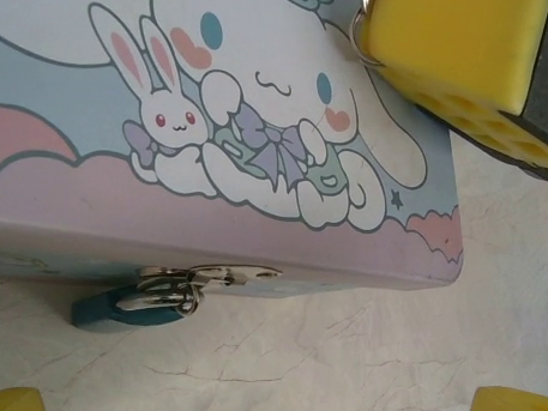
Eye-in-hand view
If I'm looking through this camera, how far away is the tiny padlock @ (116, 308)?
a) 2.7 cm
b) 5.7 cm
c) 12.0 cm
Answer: c
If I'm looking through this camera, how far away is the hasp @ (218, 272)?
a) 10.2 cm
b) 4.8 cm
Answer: a
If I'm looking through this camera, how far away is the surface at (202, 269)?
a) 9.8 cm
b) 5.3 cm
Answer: a
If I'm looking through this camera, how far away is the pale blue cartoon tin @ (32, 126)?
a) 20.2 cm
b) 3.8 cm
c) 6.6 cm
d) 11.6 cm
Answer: c
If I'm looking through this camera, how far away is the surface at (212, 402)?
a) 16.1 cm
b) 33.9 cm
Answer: a
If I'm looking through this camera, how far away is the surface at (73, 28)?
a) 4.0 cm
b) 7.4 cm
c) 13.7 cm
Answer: b
